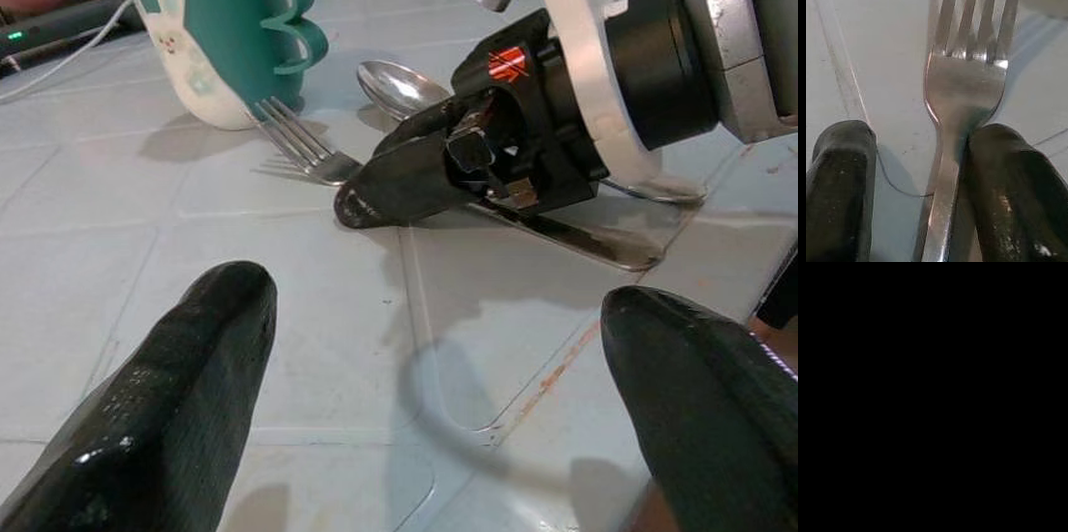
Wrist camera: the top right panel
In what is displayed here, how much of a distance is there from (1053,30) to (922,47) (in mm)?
45

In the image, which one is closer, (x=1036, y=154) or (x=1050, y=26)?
(x=1036, y=154)

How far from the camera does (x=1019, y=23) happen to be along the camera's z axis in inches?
5.05

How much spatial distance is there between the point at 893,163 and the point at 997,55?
0.152 feet

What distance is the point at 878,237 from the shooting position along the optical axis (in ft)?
0.316

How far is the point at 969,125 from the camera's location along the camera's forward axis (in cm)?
11.2

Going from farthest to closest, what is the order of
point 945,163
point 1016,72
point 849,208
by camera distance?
1. point 1016,72
2. point 945,163
3. point 849,208

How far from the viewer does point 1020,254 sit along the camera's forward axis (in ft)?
0.219

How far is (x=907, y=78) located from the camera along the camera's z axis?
0.397 ft

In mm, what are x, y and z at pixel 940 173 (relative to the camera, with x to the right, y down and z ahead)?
(1, 11, 105)

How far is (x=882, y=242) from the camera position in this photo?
0.313 feet

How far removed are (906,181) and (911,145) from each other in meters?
0.011

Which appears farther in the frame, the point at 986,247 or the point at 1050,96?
the point at 1050,96

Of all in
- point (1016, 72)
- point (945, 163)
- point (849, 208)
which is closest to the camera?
point (849, 208)

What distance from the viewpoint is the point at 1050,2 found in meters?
0.143

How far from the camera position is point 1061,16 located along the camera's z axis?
141 mm

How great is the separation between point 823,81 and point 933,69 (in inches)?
1.35

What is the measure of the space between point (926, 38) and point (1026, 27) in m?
0.035

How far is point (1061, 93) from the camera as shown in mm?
126

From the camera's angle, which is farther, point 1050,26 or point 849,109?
point 1050,26

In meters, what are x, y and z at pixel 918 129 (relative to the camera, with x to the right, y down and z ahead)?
(-0.006, -0.001, 0.113)

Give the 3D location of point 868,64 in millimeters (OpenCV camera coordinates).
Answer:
(-22, -21, 123)

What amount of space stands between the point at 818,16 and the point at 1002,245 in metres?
0.100
